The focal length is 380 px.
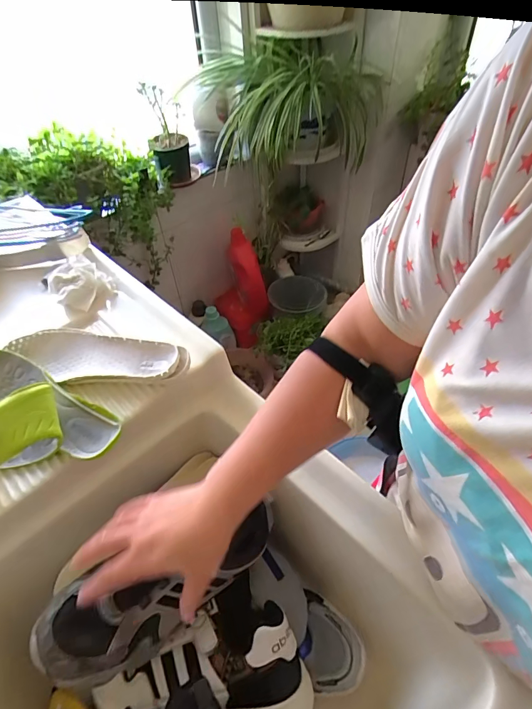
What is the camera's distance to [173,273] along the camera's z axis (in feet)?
5.02

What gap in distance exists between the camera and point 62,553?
0.48 metres

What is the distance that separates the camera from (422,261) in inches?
10.22

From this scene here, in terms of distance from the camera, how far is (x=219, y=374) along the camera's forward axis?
0.52 m

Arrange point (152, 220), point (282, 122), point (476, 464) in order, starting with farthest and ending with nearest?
point (152, 220), point (282, 122), point (476, 464)

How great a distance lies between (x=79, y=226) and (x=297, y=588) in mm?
651

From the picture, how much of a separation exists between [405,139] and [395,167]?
0.10 meters

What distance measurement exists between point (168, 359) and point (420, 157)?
1.47m

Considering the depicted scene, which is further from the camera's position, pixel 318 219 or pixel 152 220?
pixel 318 219

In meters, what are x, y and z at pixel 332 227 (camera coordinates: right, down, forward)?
(0.308, -0.591, 1.787)

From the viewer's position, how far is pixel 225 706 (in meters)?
0.38

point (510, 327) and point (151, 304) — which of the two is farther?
point (151, 304)

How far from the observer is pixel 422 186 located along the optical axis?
261 millimetres

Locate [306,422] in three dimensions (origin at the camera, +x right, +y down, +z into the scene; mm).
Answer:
(36, 61, 343)

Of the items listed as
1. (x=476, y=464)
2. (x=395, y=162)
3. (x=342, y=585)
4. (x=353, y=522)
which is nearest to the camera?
(x=476, y=464)

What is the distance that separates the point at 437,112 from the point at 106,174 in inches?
48.05

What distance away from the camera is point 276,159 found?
1.29 meters

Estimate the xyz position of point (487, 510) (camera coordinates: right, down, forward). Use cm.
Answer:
(12.9, 9.1, 22.4)

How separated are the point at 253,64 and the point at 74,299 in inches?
45.17

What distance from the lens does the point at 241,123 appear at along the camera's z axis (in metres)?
1.24

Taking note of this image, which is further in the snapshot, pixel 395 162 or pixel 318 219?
pixel 318 219

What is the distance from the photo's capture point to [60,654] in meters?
0.35

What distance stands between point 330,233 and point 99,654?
1.74m
